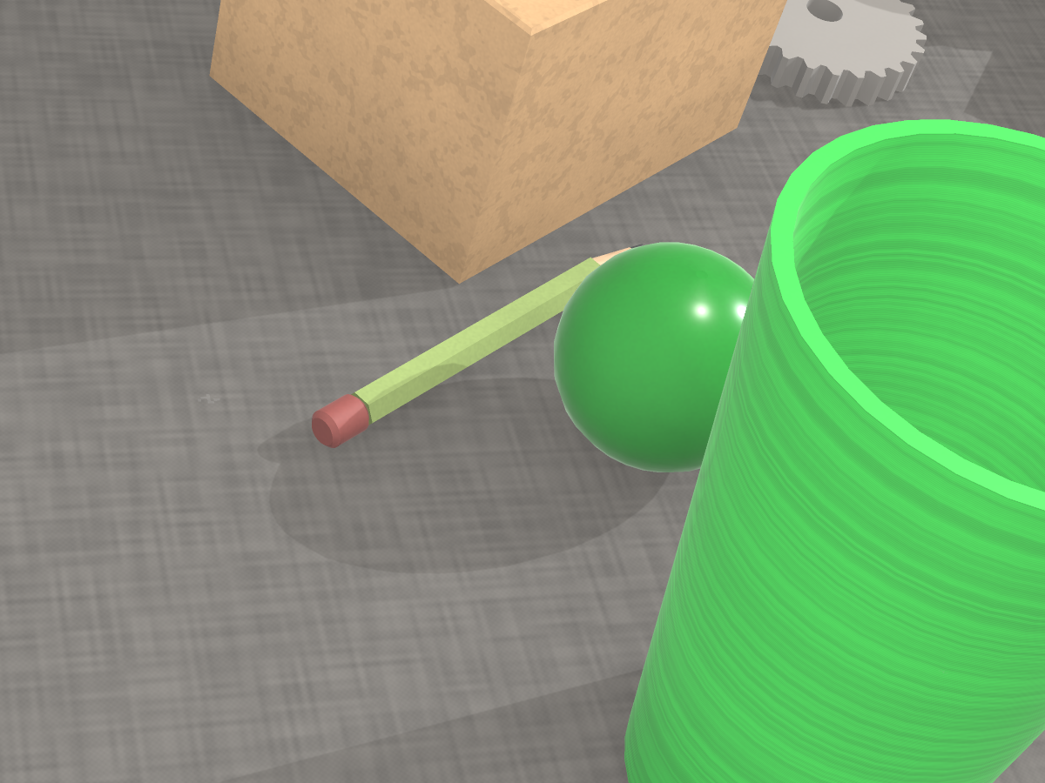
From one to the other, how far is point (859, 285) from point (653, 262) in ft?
0.223

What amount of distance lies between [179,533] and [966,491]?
0.513ft

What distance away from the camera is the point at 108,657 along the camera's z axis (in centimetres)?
32.7

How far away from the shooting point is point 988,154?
11.39 inches

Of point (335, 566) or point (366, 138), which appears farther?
point (366, 138)

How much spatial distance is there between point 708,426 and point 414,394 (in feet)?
0.186

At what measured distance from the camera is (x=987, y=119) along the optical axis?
1.618 ft

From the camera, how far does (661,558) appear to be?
37.0 cm

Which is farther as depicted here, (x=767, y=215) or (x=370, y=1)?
(x=767, y=215)

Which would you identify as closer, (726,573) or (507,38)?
(726,573)

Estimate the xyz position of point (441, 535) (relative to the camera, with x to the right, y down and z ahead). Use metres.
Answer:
(-0.015, 0.026, 0.361)

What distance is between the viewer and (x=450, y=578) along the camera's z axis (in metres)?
0.355

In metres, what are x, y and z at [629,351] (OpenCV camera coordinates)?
(0.019, -0.007, 0.356)

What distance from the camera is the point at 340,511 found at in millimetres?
360

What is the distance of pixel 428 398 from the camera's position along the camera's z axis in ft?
1.259

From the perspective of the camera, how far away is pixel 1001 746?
11.21 inches

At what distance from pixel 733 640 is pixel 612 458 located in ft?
0.305
